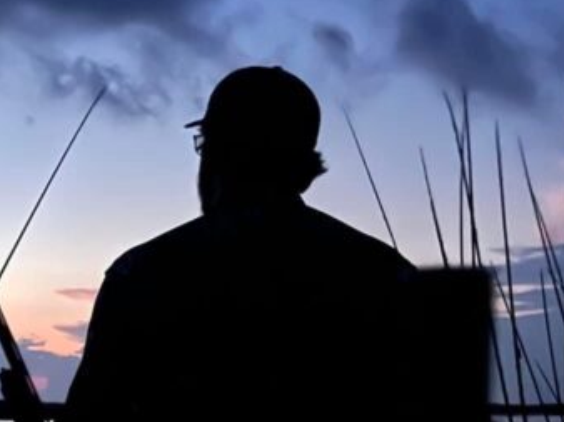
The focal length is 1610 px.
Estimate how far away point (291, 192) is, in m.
2.892
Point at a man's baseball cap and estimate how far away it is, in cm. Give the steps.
Pixel: (262, 104)
Edges: (209, 100), (319, 107)
Size in pixels = sqrt((319 - 209)^2 + (107 - 100)^2) = 110 px
Real size: about 20.0 cm
Depth = focal length * real size / size in pixels = 1610 * 20.0 / 110 = 292.7 cm
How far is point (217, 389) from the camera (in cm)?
277.1
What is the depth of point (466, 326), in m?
1.258
